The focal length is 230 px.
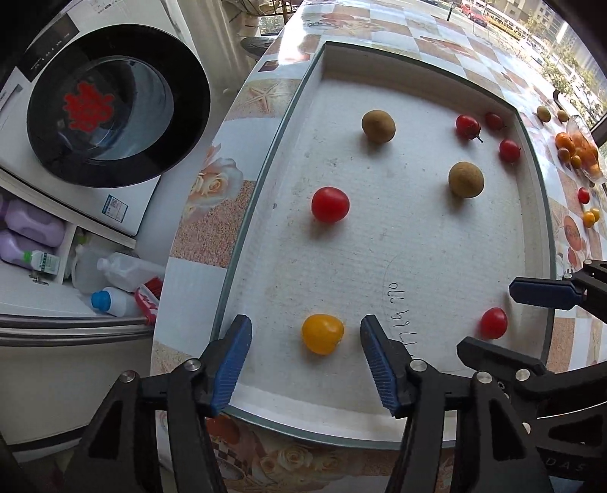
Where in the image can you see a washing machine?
(114, 121)

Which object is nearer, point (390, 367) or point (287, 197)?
point (390, 367)

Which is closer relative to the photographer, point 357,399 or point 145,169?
point 357,399

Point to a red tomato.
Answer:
(330, 204)

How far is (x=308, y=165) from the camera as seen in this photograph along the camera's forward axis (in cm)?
15.2

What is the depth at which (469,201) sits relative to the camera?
13.9cm

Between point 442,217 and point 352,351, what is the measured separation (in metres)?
0.105

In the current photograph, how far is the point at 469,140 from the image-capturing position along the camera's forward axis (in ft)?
0.500

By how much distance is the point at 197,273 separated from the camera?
14.5 centimetres

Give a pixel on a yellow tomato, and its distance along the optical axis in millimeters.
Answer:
(323,333), 112 millimeters

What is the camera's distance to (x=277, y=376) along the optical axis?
0.125 meters

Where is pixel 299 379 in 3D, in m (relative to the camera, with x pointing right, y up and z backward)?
(-0.003, -0.070, -0.124)

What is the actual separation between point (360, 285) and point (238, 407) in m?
0.096

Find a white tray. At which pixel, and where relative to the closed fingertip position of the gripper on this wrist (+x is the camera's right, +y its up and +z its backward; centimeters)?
(341, 76), offset (3.5, 21.2, -4.4)

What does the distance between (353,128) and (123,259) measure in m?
0.724

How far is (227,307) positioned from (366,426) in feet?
0.337

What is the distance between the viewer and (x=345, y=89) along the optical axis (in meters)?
0.170

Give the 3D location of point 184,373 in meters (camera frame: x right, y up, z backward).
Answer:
(-0.043, -0.040, -0.068)

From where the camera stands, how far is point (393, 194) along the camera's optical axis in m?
0.143

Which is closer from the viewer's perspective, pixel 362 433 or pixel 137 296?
pixel 362 433

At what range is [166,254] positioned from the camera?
29.06 inches
